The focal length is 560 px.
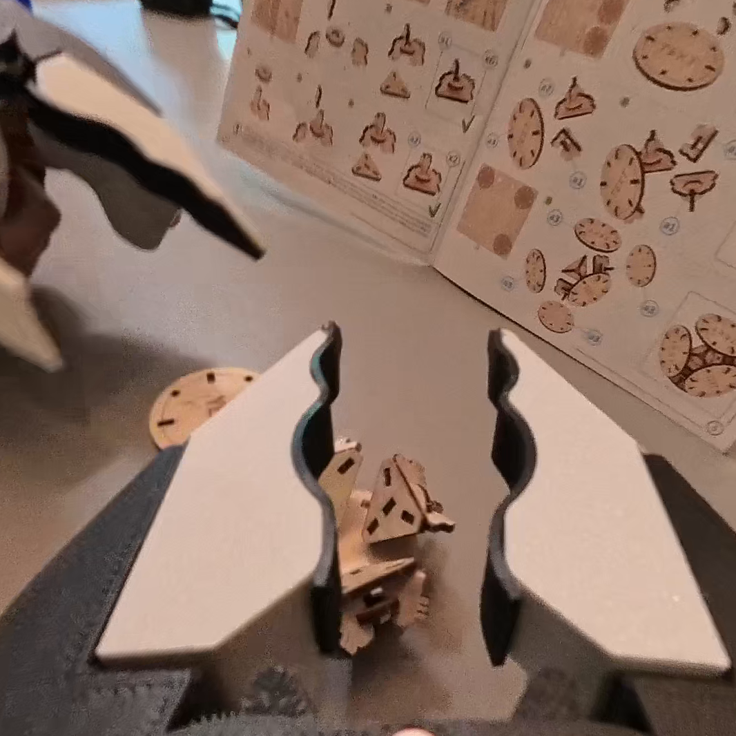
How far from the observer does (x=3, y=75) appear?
0.686ft

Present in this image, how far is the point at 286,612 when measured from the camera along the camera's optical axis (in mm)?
68

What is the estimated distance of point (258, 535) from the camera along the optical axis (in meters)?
0.078

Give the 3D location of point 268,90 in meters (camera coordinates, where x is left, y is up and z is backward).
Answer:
(0.059, 0.171, -0.353)

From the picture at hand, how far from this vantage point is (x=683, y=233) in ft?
0.753

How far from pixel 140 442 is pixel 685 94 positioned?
0.861 feet

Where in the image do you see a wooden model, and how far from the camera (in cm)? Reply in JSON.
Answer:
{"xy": [382, 529], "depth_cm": 18.1}

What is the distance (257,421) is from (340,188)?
269mm

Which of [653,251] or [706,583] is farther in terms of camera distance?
[653,251]

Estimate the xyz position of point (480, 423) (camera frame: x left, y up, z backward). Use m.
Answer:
(-0.051, -0.024, -0.240)

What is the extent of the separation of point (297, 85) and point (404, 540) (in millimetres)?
277

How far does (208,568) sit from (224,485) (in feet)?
0.051

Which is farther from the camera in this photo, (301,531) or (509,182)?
(509,182)

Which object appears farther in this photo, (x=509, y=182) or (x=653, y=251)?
(x=509, y=182)

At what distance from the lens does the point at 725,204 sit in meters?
0.217

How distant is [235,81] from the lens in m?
0.368

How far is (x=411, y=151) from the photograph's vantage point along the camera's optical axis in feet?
1.014

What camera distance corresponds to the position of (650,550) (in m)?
0.071
